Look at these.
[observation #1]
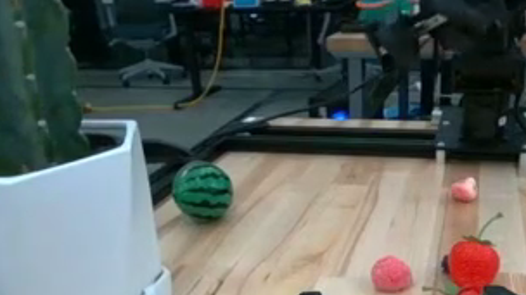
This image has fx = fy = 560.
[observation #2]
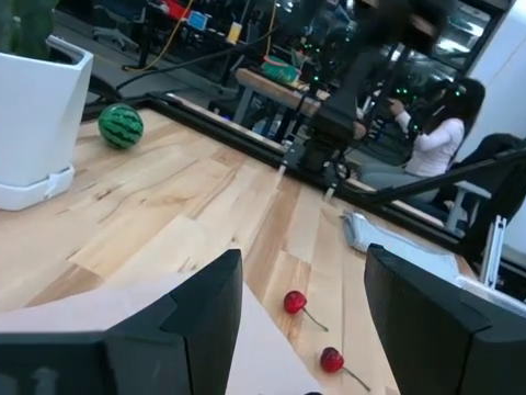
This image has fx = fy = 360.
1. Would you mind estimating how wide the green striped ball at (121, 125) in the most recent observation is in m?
0.060
